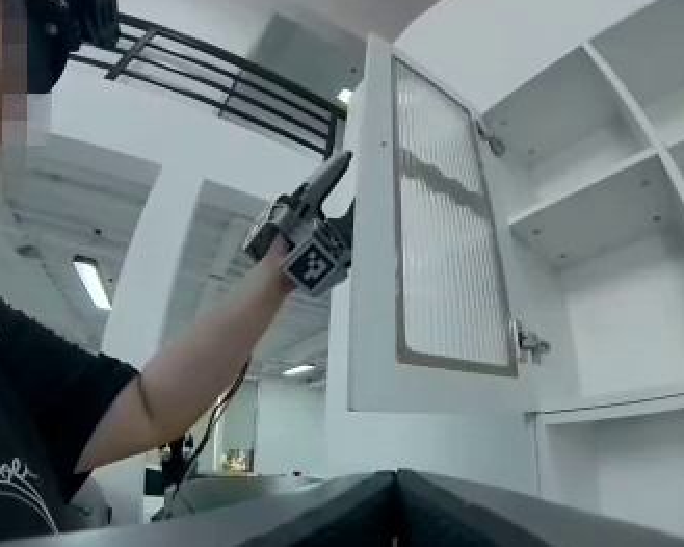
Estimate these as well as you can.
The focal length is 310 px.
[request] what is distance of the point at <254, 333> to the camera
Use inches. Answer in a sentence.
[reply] It's roughly 15.9 inches from the lens.
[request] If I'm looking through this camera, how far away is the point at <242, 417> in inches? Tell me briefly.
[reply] Depth: 213.7 inches.
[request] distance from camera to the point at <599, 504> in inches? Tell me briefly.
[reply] 14.0 inches, roughly.
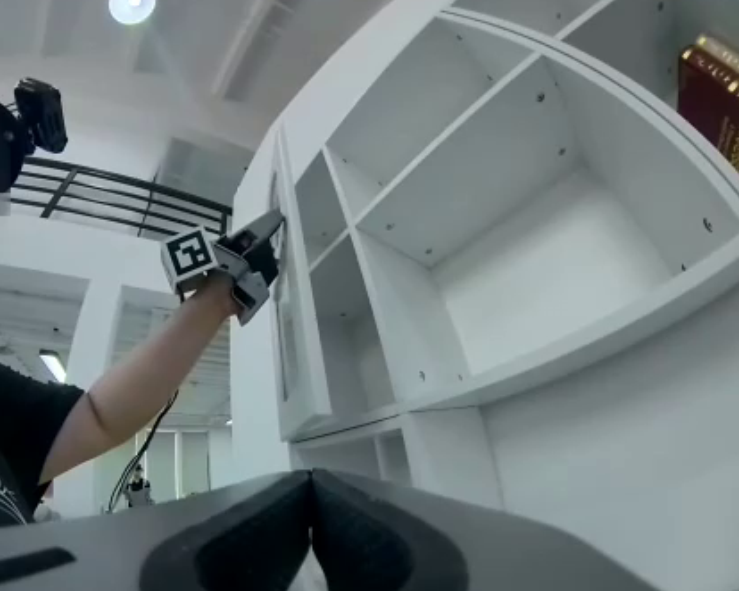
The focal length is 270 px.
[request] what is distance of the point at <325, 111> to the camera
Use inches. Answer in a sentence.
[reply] It's roughly 51.9 inches from the lens.
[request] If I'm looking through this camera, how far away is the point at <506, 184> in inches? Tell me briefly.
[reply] Depth: 18.6 inches.
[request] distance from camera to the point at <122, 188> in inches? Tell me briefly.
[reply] 72.7 inches, roughly.
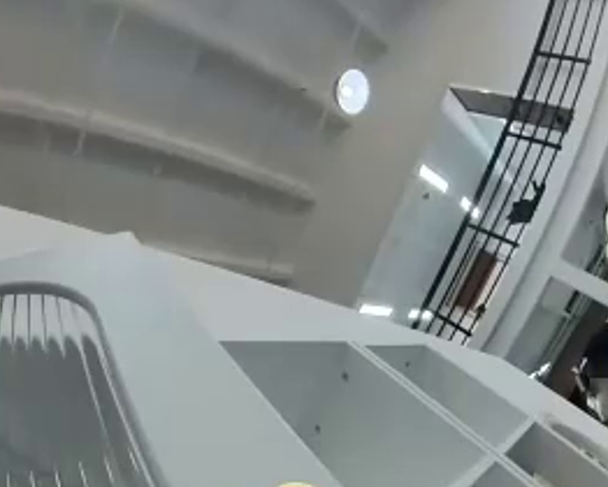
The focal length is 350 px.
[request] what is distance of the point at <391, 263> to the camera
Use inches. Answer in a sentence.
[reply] It's roughly 242.4 inches from the lens.
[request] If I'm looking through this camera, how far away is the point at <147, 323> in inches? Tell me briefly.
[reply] Depth: 6.7 inches.
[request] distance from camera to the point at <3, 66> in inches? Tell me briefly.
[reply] 120.9 inches, roughly.
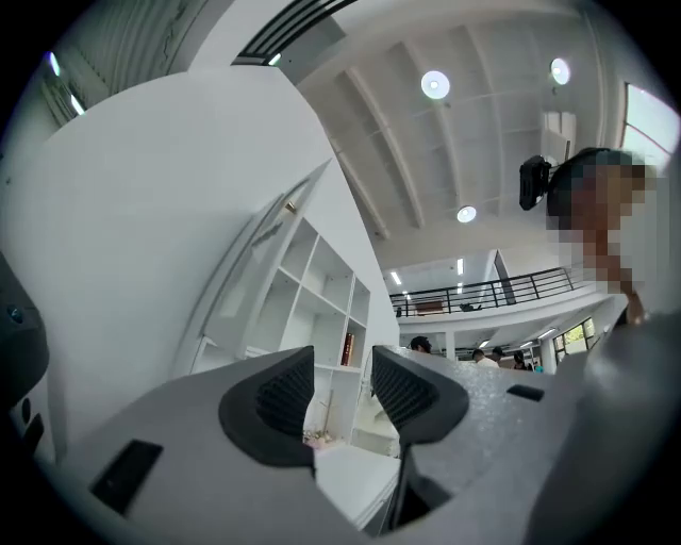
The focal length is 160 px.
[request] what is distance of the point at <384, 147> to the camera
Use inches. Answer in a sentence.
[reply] It's roughly 151.1 inches from the lens.
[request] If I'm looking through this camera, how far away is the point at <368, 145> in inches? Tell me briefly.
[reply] Depth: 152.9 inches.
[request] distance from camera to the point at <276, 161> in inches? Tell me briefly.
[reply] 38.1 inches, roughly.
